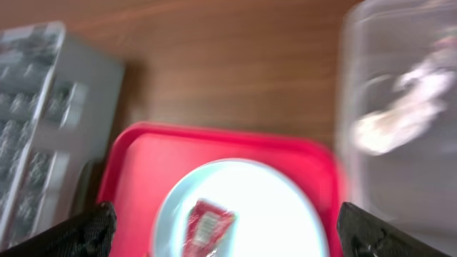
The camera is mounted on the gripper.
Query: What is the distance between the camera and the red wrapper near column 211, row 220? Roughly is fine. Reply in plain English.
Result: Looking through the camera, the red wrapper near column 211, row 220 is about 25 cm away.
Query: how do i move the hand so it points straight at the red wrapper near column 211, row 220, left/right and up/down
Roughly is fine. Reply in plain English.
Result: The in-plane displacement between the gripper axis and the red wrapper near column 211, row 220 amounts to 2 cm left and 12 cm down.
